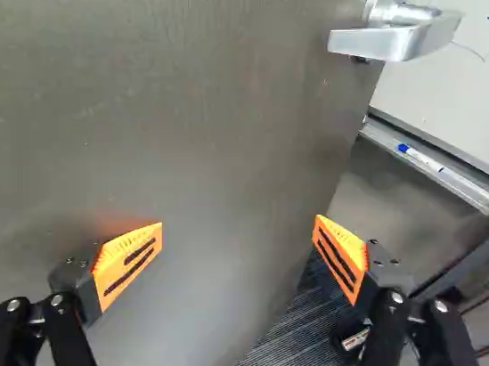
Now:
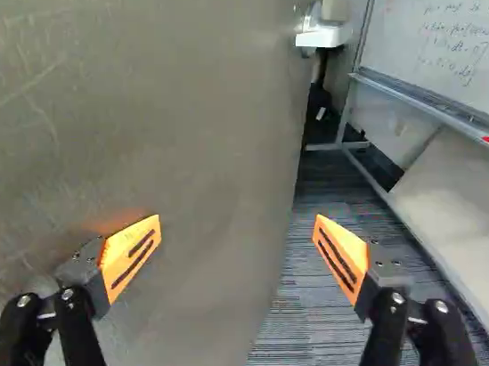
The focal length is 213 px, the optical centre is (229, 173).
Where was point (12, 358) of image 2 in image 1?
on the gripper
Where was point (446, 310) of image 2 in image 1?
on the gripper
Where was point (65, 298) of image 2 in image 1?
on the gripper
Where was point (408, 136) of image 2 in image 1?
hidden
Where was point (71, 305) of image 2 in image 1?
on the gripper
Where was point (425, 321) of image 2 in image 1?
on the gripper
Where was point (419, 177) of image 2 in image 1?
hidden
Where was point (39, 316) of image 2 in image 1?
on the gripper
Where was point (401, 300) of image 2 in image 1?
on the gripper
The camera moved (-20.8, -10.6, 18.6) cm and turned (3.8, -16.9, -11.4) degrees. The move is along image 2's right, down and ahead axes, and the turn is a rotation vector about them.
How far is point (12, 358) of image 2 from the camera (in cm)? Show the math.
In image 1: it moves with the camera, so can't triangulate
Depth by eye ≈ 7.7 cm
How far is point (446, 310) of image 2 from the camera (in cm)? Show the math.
In image 1: it moves with the camera, so can't triangulate
Depth by eye ≈ 9.4 cm
